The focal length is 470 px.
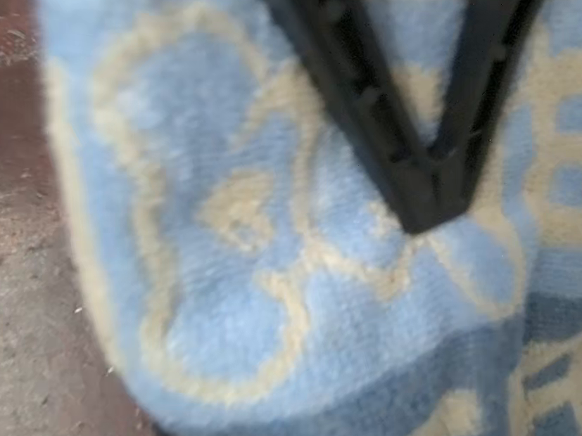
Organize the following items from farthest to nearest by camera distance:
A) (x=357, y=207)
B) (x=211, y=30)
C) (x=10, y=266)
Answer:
(x=10, y=266), (x=357, y=207), (x=211, y=30)

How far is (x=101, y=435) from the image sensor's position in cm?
14.7

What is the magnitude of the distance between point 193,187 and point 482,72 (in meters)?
0.050

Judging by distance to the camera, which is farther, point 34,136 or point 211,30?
point 34,136

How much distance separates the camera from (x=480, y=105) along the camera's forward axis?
82 millimetres

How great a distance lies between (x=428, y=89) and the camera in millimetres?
81

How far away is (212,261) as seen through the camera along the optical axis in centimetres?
7.5

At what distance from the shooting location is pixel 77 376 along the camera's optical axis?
15.0cm

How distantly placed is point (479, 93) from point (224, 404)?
6.3 centimetres

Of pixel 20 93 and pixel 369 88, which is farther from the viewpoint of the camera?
pixel 20 93

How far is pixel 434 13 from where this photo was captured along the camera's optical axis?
76mm

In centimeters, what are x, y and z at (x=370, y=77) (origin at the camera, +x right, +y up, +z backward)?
(1.2, 2.0, -7.1)

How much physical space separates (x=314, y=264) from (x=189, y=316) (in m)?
0.021

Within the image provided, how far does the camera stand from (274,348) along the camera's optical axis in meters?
0.079

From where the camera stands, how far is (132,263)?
71 mm

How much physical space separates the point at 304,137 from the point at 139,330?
0.117ft

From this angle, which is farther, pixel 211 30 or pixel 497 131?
pixel 497 131

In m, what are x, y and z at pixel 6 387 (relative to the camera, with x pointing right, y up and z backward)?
(-0.076, -0.043, -0.150)

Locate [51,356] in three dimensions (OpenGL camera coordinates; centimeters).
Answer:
(-6.6, -3.6, -15.2)

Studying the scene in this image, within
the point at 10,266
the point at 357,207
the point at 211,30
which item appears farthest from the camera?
the point at 10,266

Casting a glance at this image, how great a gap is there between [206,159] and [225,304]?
0.072 ft

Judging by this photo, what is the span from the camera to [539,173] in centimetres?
9.1
